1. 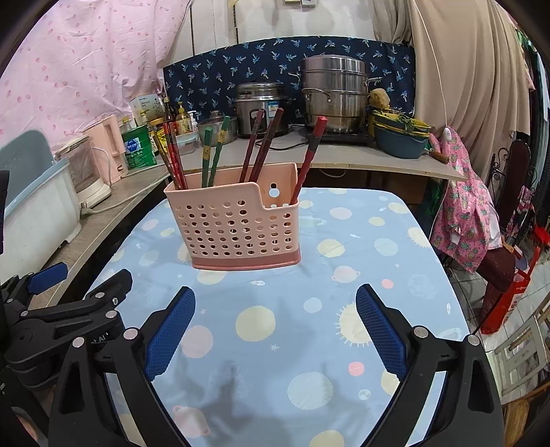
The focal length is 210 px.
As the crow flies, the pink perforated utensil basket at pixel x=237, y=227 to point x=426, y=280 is 307 mm.
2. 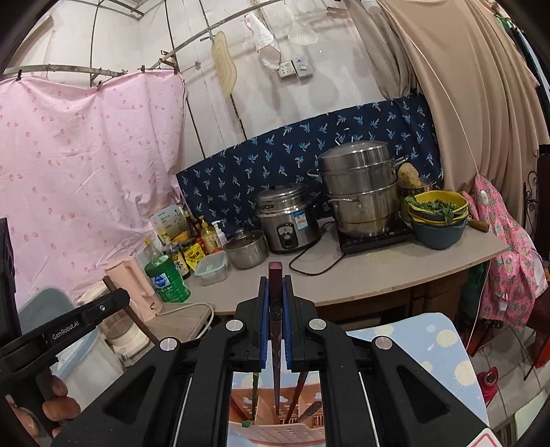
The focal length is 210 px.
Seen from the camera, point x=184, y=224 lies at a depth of 1166 mm.
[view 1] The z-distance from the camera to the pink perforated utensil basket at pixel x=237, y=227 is 290 mm.
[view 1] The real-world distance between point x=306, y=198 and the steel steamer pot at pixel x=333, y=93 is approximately 466 mm.
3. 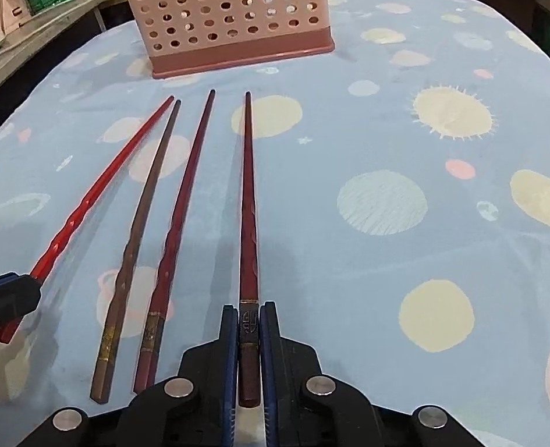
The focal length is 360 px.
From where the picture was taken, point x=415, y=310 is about 148 mm away.
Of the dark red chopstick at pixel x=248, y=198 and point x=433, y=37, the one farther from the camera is point x=433, y=37.
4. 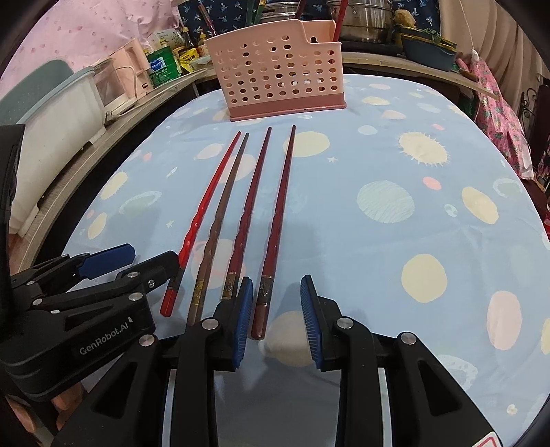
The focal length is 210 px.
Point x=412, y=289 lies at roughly 110 mm from the camera.
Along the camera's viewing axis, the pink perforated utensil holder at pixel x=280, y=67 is 228 mm out.
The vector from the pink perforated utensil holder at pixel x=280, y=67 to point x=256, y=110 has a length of 79 mm.
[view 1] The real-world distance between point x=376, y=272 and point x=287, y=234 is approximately 154 mm.
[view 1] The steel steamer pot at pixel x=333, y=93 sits 636 mm from the camera.
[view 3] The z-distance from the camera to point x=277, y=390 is 77 mm.
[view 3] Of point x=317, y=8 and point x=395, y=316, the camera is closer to point x=395, y=316.
